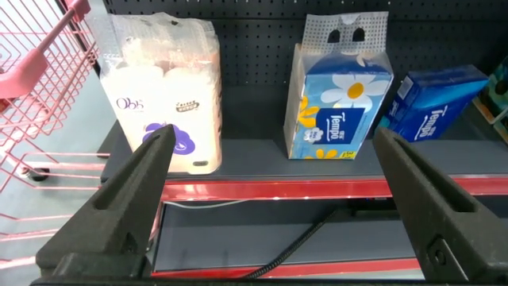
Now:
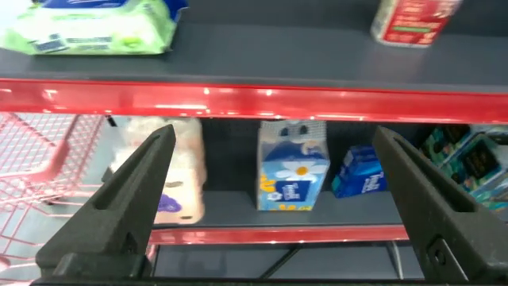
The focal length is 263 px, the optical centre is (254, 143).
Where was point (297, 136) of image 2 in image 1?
[349, 44]
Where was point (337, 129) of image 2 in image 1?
hidden
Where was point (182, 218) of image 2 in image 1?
[195, 165]
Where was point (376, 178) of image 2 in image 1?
[436, 116]
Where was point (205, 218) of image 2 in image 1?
[223, 168]
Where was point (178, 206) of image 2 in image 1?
[190, 145]
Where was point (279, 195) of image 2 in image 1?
[320, 134]
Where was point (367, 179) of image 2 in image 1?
[426, 117]
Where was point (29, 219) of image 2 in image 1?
[13, 196]
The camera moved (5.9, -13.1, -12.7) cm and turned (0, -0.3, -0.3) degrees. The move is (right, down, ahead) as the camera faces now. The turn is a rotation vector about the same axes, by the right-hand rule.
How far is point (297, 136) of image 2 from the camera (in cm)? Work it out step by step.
Same point in image 1: (349, 44)
Lens distortion: small
With the camera's turn undone = (349, 44) rotated by (0, 0.3, 0.3) degrees = (351, 44)
Shift in y = 44 - 136 = -92 px
Pixels from centre = 44 - 143 = -99 px
Depth = (focal length * move down - pixels from centre * move ahead) / shift = (263 * (-13.1) - (-99) * (-12.7)) / (-92) = (-3445.3 - 1257.3) / (-92) = -4702.6 / (-92) = 51.1 cm
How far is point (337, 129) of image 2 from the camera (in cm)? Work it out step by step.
Same point in image 1: hidden, so can't triangulate
Estimated depth ~ 76.6 cm
